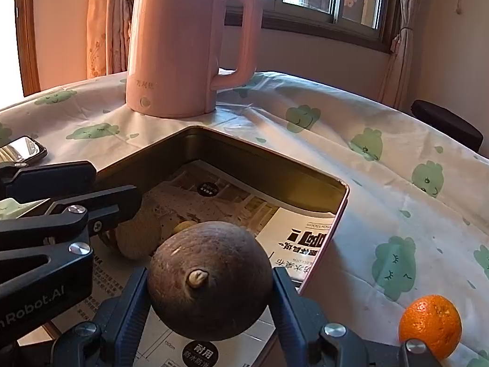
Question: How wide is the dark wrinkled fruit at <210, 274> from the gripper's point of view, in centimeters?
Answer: roughly 4.5 centimeters

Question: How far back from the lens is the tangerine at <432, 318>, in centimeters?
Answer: roughly 11.8 centimeters

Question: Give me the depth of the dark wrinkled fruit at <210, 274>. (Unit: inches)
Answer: roughly 3.6 inches

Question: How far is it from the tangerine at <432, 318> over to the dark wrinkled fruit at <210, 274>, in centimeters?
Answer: roughly 14.0 centimeters

